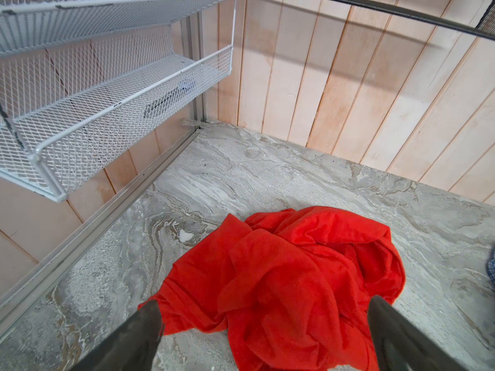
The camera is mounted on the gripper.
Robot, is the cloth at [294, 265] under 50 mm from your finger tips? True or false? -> False.
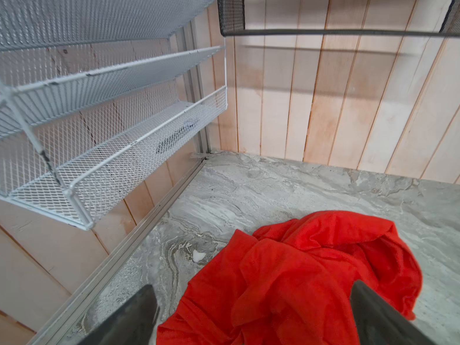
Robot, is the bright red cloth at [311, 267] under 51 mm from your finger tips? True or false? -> False.
